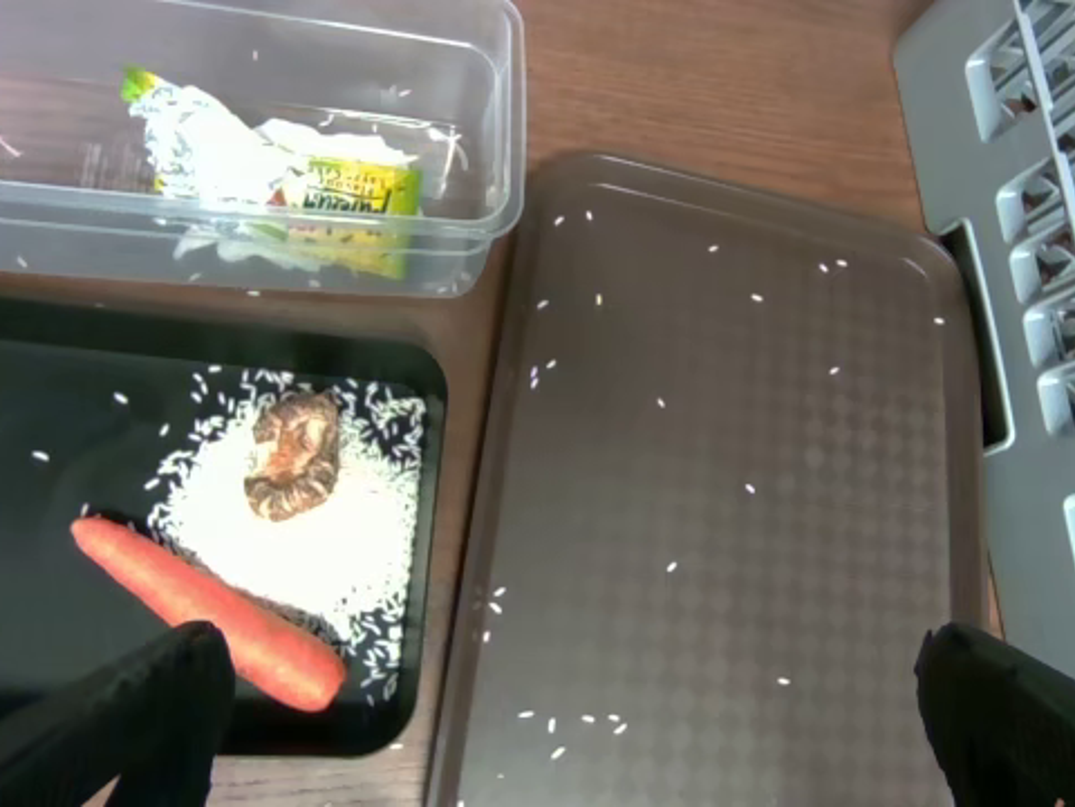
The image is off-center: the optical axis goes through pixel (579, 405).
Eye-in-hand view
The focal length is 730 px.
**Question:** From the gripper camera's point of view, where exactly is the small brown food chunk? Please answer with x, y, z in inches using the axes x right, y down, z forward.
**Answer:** -5.3, 1.4, 13.2

